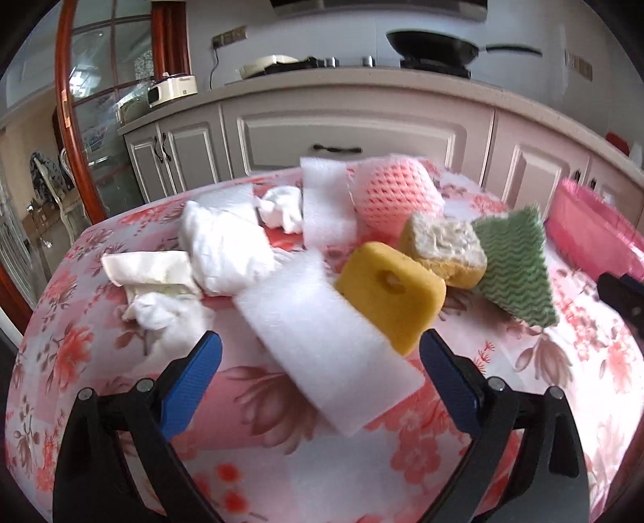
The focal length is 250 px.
Query: Depth of the surface at (251,363) from the viewer in cm? Digits only.
Result: 15.4
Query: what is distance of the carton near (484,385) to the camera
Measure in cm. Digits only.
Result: Can't see any carton
Query: If you stretched a string from the white foam sheet near (325,342) straight to the surface at (395,167), how long would it be in cm? Digits only.
Result: 16.9
